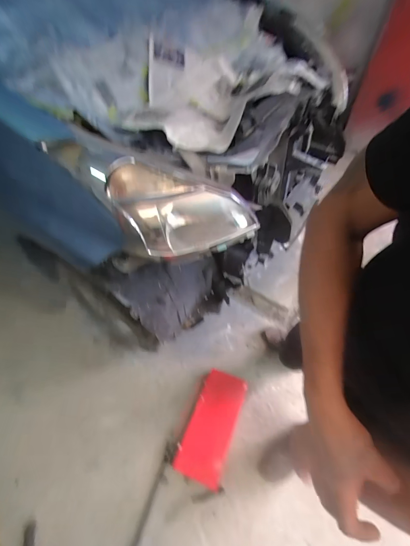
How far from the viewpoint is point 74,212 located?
26.26 inches

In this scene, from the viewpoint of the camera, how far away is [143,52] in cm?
81.0

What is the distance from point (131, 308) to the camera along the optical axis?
33.16 inches

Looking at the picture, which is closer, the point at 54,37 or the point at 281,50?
the point at 54,37

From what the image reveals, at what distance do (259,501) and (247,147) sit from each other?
124.5 cm

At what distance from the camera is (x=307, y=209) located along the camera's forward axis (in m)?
1.223

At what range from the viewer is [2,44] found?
65.4 cm

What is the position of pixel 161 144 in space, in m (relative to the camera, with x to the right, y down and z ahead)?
(-0.112, -0.331, 0.691)

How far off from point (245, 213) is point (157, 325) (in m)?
0.483

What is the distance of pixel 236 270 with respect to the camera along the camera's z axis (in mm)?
1143

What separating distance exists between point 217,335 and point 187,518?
71.3cm

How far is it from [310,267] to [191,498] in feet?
3.572

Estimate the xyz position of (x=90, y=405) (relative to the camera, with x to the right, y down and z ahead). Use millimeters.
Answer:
(-531, 613, 1247)

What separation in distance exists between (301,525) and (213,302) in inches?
34.19

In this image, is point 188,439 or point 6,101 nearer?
point 6,101

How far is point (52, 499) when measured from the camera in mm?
1016

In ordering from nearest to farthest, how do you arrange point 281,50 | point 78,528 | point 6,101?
point 6,101 → point 78,528 → point 281,50

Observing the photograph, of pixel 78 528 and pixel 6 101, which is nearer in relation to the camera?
pixel 6 101

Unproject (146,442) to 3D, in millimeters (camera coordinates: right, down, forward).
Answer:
(-242, 699, 1111)

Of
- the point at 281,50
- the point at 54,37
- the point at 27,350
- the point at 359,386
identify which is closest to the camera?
the point at 359,386

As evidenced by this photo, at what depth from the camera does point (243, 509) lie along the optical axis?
1001 millimetres

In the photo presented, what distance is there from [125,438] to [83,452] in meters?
0.181

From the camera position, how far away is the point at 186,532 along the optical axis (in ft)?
3.173
